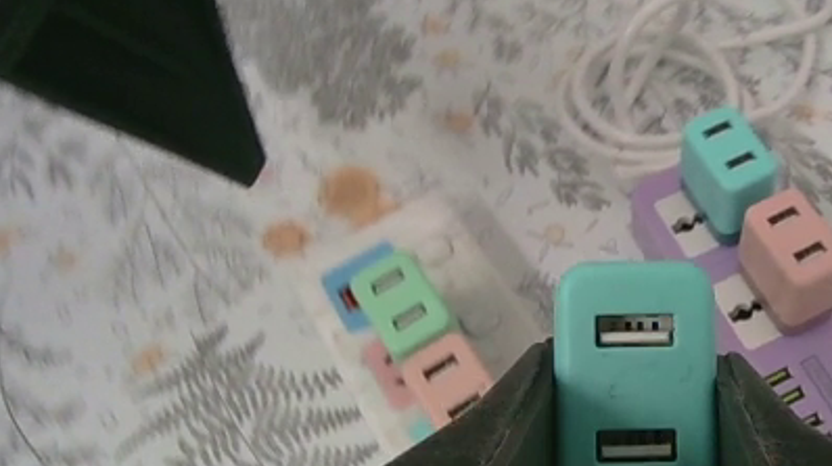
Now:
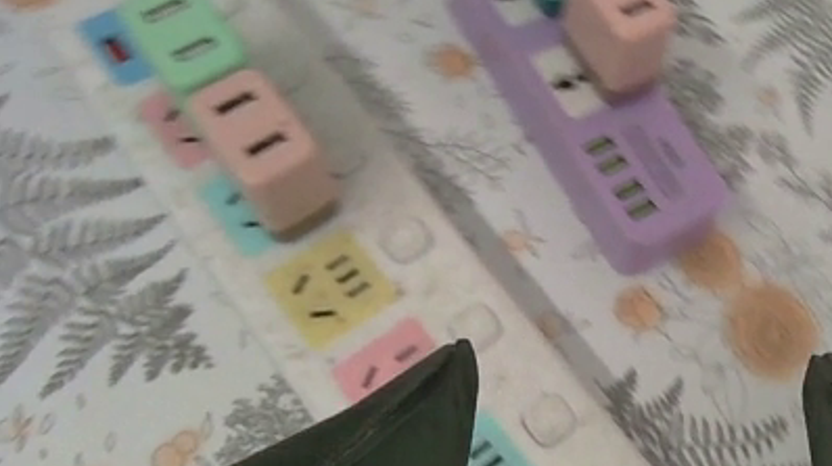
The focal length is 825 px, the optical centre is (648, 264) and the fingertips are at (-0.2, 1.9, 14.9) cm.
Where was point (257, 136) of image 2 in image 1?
[456, 400]
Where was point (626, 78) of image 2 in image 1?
[800, 316]
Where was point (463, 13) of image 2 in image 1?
[644, 242]
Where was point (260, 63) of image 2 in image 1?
[462, 310]
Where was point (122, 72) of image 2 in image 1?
[352, 320]
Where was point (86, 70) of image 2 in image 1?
[326, 317]
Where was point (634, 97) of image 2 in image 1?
[810, 327]
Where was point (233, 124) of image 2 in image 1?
[436, 387]
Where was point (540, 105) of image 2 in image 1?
[717, 337]
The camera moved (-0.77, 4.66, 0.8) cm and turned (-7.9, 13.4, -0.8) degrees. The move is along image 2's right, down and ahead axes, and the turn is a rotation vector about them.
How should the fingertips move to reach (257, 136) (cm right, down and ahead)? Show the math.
Same point in image 1: (456, 400)
Lens distortion: small
Corrected for the turn = (456, 400) rotated by (7.9, -13.4, 0.8) degrees = (239, 287)
Disparity in y = 287 − 136 = 151 px
Pixels from centre = 287 − 264 = 23 px
Depth = (focal length × move down − pixels from centre × move ahead) / disparity = (825 × 4.66 − 23 × 0.8) / 151 = (3844.5 − 18.4) / 151 = 3826.1 / 151 = 25.3 cm
Right of the camera = (x − centre x) × depth / focal length = (257 − 648) × 25.3 / 825 = -12.0 cm
Down from the camera = (y − centre y) × depth / focal length = (136 − 264) × 25.3 / 825 = -3.9 cm
Offset = (right, down, depth) − fingertips = (-12.0, -3.9, 25.3) − (-0.2, 1.9, 14.9) = (-11.8, -5.8, 10.4) cm
Would closing now pinch that exact spot? no
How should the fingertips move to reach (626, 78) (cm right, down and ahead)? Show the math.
Same point in image 1: (800, 316)
Lens distortion: small
Corrected for the turn = (800, 316) rotated by (7.9, -13.4, 0.8) degrees = (605, 202)
Disparity in y = 202 − 78 = 124 px
Pixels from centre = 202 − 264 = -62 px
Depth = (focal length × move down − pixels from centre × move ahead) / disparity = (825 × 4.66 − (-62) × 0.8) / 124 = (3844.5 − (-49.6)) / 124 = 3894.1 / 124 = 31.4 cm
Right of the camera = (x − centre x) × depth / focal length = (626 − 648) × 31.4 / 825 = -0.8 cm
Down from the camera = (y − centre y) × depth / focal length = (78 − 264) × 31.4 / 825 = -7.1 cm
Offset = (right, down, depth) − fingertips = (-0.8, -7.1, 31.4) − (-0.2, 1.9, 14.9) = (-0.6, -9.0, 16.5) cm
Would closing now pinch that exact spot? no
